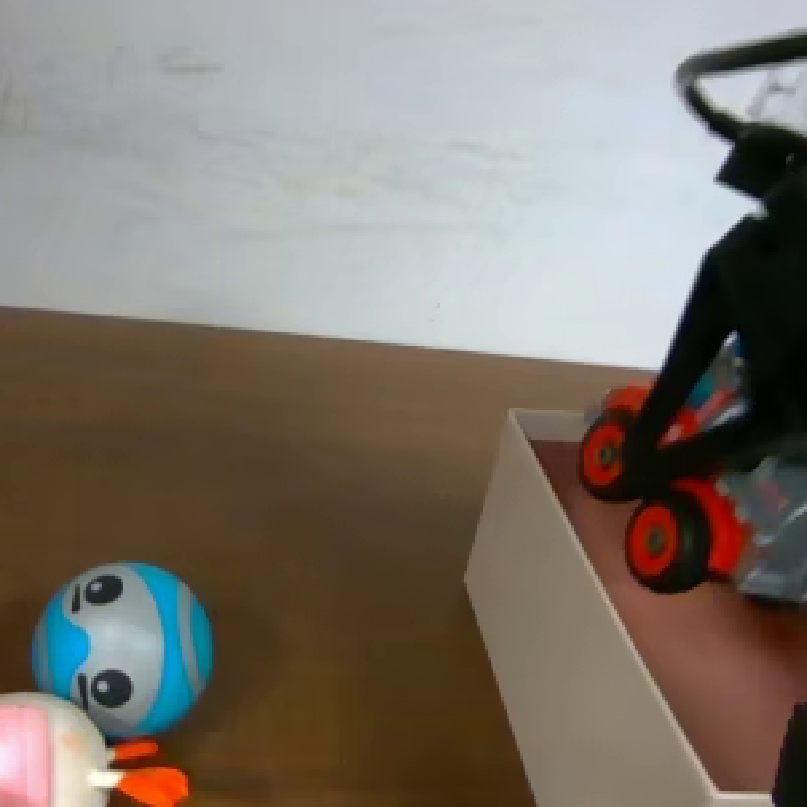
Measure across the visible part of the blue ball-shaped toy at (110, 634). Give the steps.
Physical size ≈ 5.7 cm
Edges: (54, 595), (199, 696)
Size in pixels = √((199 − 54)² + (696 − 595)²) = 177 px
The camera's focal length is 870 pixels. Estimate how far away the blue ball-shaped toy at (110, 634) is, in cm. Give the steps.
Distance from the camera = focal length × physical size / size in pixels = 870 × 5.7 / 177 = 28.0 cm
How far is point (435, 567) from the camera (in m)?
0.416
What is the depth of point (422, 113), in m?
0.562
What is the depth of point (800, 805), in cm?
9.2
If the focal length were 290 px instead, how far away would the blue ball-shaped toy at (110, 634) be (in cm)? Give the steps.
Distance from the camera = focal length × physical size / size in pixels = 290 × 5.7 / 177 = 9.3 cm
